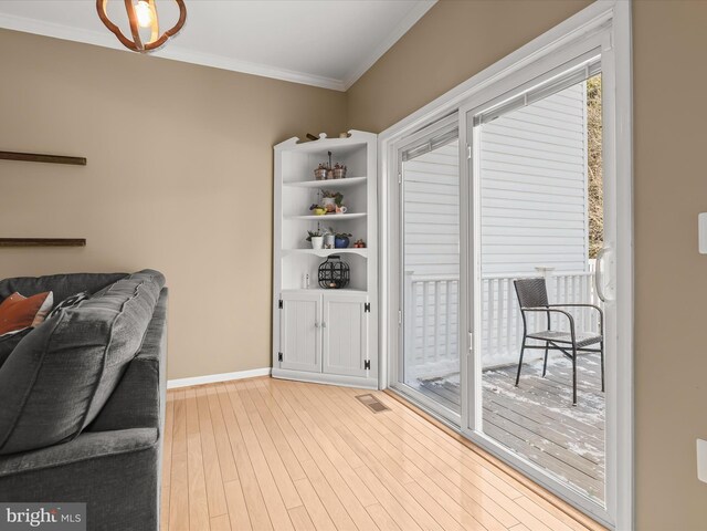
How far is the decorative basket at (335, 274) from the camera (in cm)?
364.6
